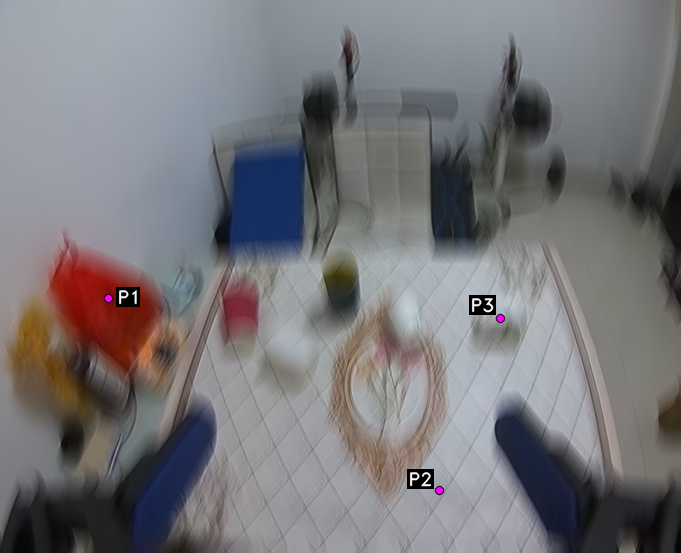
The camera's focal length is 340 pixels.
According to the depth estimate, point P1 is 65 cm from the camera.
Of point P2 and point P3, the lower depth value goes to point P2.
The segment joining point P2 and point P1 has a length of 79 cm.
